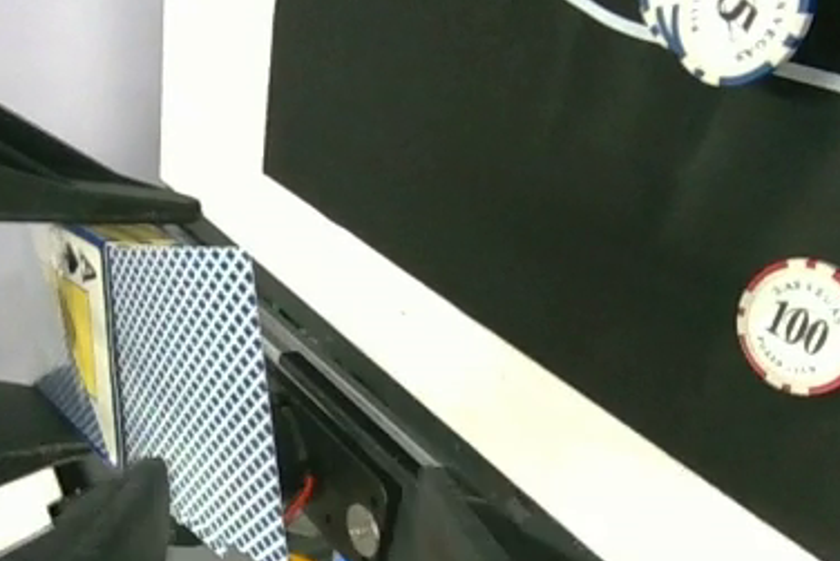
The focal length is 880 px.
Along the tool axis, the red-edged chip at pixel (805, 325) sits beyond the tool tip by 3.5 inches.
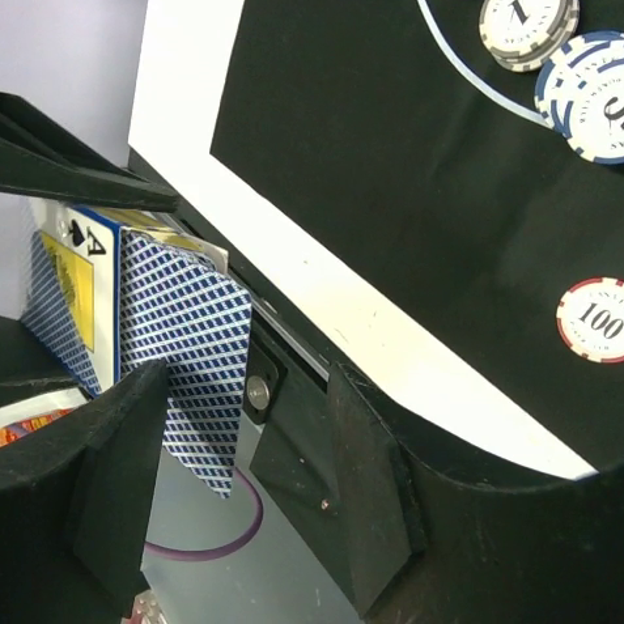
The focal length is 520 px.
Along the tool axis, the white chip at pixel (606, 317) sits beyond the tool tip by 2.6 inches.
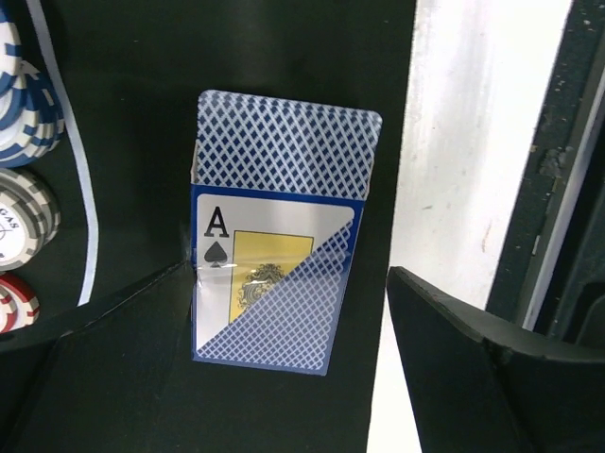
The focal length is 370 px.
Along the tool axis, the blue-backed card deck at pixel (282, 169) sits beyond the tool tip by 0.8 inches.
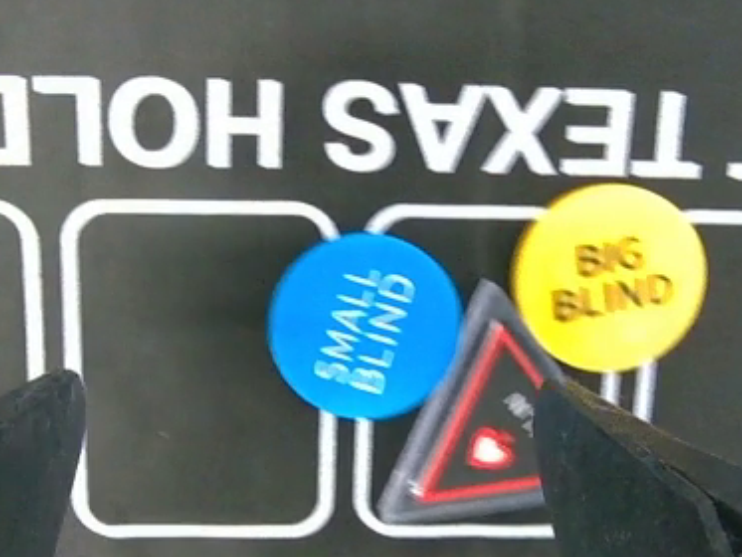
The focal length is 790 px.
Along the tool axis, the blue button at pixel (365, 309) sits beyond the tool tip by 1.8 inches.
